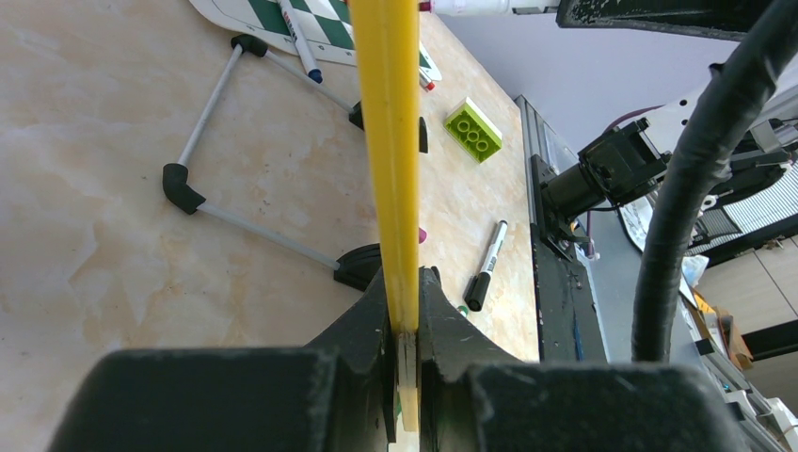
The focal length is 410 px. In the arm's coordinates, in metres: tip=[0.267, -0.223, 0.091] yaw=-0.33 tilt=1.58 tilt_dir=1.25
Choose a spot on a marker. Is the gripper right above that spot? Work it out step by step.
Marker: pixel (300, 47)
Going straight down, the gripper lands at: (293, 354)
Offset right in the image ≈ -0.048 m
Offset up in the image ≈ 0.236 m
Image right, in the arm's axes = (cos(yaw), sin(yaw)) = (cos(-0.33), sin(-0.33)) = (0.946, -0.324)
Image up, in the arm's axes = (-sin(yaw), cos(yaw)) = (0.324, 0.946)
Move = offset right * image right + offset up * image up = -0.048 * (0.946, -0.324) + 0.236 * (0.324, 0.946) = (0.031, 0.239) m
Goal = tip + move = (0.267, -0.223) + (0.031, 0.239) = (0.298, 0.016) m
Length of the move = sqrt(0.031^2 + 0.239^2) = 0.241 m
Lined up (within 0.02 m)? 0.241 >= 0.02, so no
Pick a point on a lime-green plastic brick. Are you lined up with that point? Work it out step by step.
Lime-green plastic brick: pixel (472, 129)
Going straight down, the gripper lands at: (293, 354)
Offset right in the image ≈ 0.158 m
Offset up in the image ≈ 0.306 m
Image right, in the arm's axes = (cos(yaw), sin(yaw)) = (cos(-0.33), sin(-0.33)) = (0.946, -0.324)
Image up, in the arm's axes = (-sin(yaw), cos(yaw)) = (0.324, 0.946)
Move = offset right * image right + offset up * image up = 0.158 * (0.946, -0.324) + 0.306 * (0.324, 0.946) = (0.249, 0.238) m
Goal = tip + move = (0.267, -0.223) + (0.249, 0.238) = (0.516, 0.015) m
Length of the move = sqrt(0.249^2 + 0.238^2) = 0.344 m
Lined up (within 0.02 m)? 0.344 >= 0.02, so no
